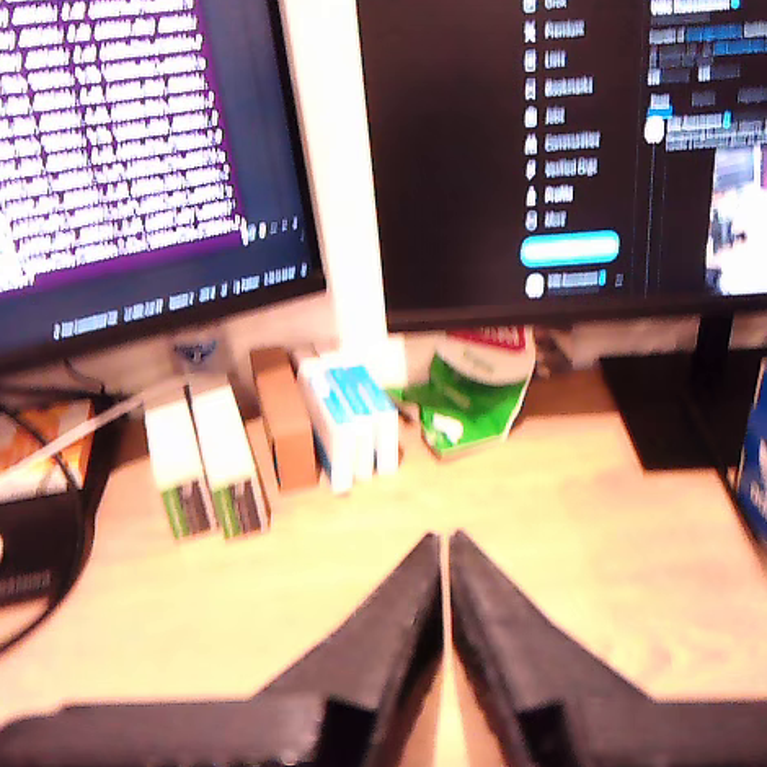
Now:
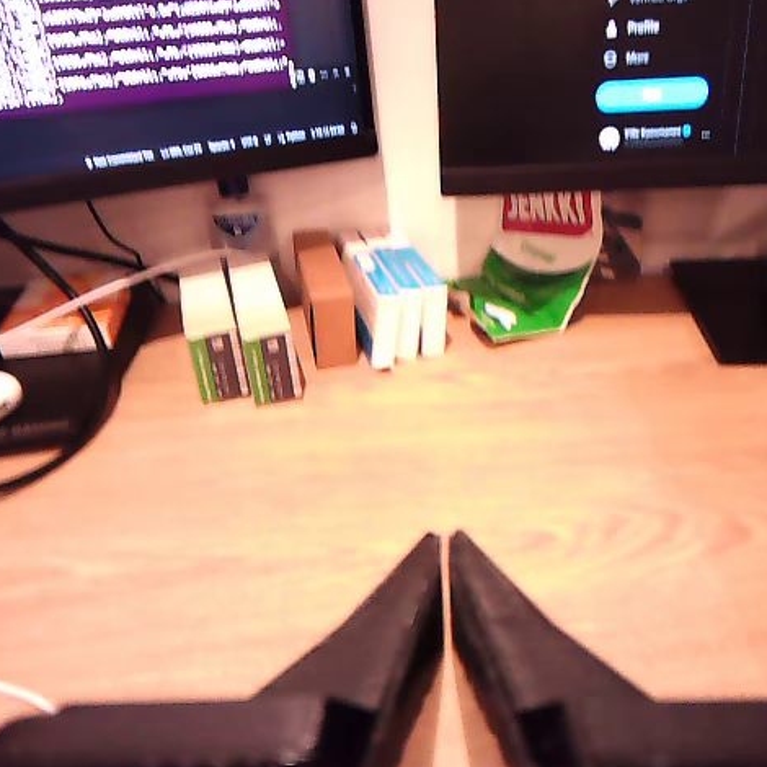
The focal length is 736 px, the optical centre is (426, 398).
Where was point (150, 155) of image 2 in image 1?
[114, 318]
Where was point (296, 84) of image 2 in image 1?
[247, 241]
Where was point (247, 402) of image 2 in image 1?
[216, 536]
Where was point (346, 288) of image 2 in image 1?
[303, 416]
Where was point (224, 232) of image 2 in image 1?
[184, 359]
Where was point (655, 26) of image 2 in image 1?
[569, 192]
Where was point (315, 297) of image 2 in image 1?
[276, 430]
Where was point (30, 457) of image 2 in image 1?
[16, 612]
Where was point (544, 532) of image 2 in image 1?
hidden
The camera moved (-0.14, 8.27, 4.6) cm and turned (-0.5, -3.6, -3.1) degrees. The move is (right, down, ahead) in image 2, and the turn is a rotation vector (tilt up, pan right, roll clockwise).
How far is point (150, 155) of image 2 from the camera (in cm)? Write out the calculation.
In image 1: (114, 318)
Lens distortion: small
With the camera's turn undone = (114, 318) rotated by (0.5, 3.6, 3.1) degrees = (172, 298)
Shift in y = 298 - 155 = 143 px
Pixels from centre = 298 - 398 = -100 px
Depth = (focal length * move down - pixels from centre * move ahead) / shift = (736 * 8.27 - (-100) * 4.6) / 143 = (6086.72 - (-460)) / 143 = 6546.72 / 143 = 45.8 cm
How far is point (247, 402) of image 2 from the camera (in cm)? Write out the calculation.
In image 1: (216, 536)
Lens distortion: small
With the camera's turn undone = (216, 536) rotated by (0.5, 3.6, 3.1) degrees = (259, 517)
Shift in y = 517 - 402 = 115 px
Pixels from centre = 517 - 398 = 119 px
Depth = (focal length * move down - pixels from centre * move ahead) / shift = (736 * 8.27 - 119 * 4.6) / 115 = (6086.72 - 547.4) / 115 = 5539.32 / 115 = 48.2 cm
